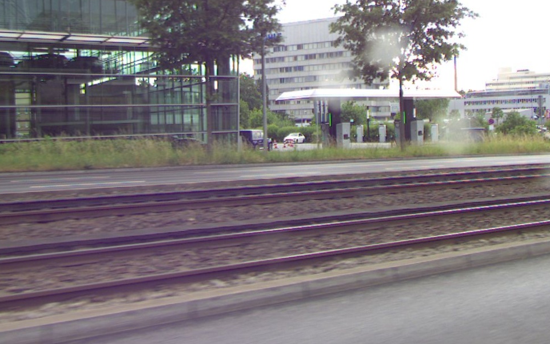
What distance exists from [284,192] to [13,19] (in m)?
27.0

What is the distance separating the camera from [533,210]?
1074 cm

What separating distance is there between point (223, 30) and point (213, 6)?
103cm

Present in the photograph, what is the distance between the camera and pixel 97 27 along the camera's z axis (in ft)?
112

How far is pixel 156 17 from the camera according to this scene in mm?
22004

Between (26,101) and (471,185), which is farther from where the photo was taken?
(26,101)

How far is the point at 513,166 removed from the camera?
689 inches

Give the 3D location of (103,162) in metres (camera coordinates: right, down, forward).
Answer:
(-6.52, -0.32, 20.95)

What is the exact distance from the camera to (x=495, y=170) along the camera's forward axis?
54.7 ft

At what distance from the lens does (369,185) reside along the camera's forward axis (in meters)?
12.0

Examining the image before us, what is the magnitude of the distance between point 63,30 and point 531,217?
27489 millimetres

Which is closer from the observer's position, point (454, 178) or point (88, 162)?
point (454, 178)

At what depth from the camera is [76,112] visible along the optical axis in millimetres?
57715

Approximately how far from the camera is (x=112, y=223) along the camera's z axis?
7828mm

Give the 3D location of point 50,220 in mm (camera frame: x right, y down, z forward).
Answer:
(-3155, 646, 7740)

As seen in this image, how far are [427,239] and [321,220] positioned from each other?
5.29ft

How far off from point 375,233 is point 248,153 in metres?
17.2

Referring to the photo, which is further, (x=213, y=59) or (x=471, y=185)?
(x=213, y=59)

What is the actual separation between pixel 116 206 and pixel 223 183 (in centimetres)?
323

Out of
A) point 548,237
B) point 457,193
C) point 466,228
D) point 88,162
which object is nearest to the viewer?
point 548,237

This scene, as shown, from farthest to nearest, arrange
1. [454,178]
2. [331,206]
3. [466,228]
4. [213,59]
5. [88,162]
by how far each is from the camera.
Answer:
1. [213,59]
2. [88,162]
3. [454,178]
4. [331,206]
5. [466,228]

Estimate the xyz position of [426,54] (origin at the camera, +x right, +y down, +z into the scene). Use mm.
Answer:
(8103, -6075, 30624)

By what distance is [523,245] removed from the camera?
688 cm
